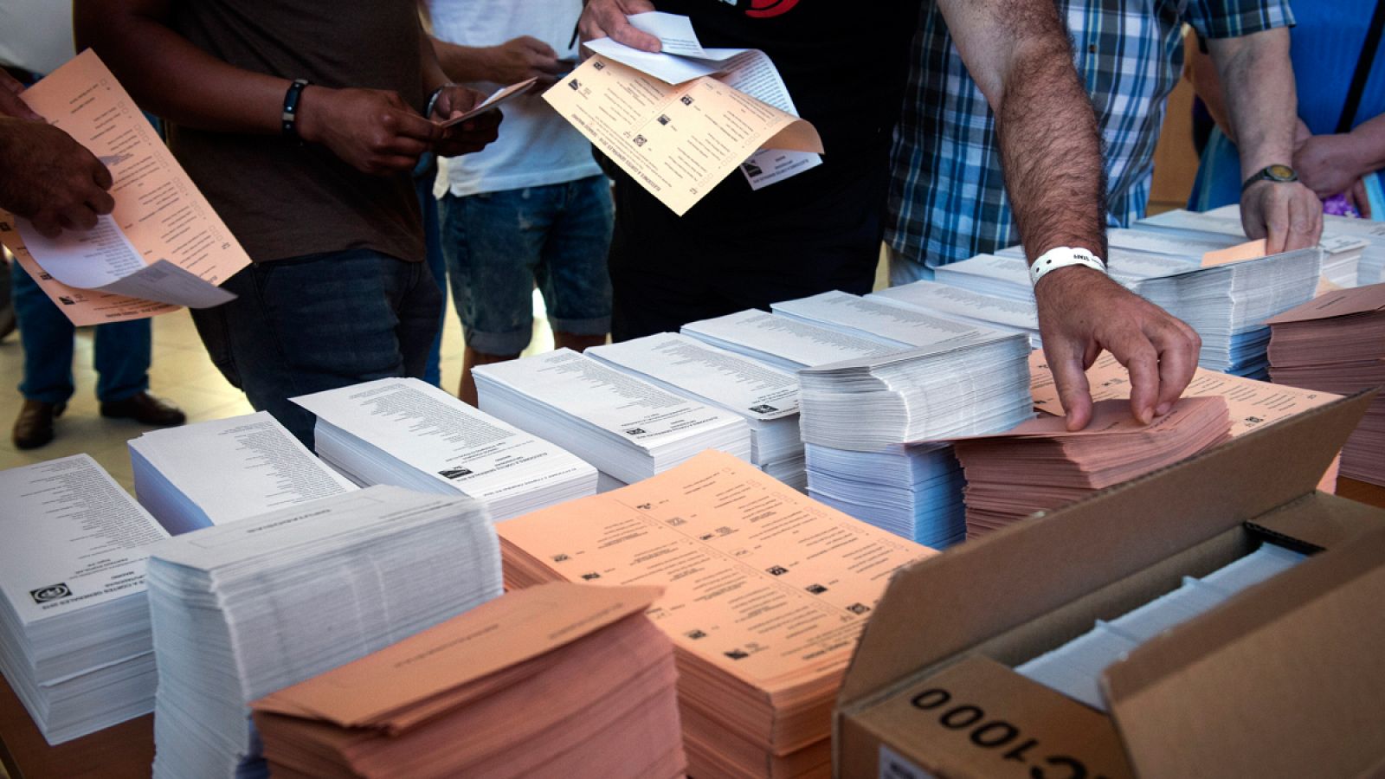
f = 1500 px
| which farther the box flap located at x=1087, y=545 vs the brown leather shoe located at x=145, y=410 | The brown leather shoe |
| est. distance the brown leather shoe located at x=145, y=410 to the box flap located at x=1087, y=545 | 2.917 m |
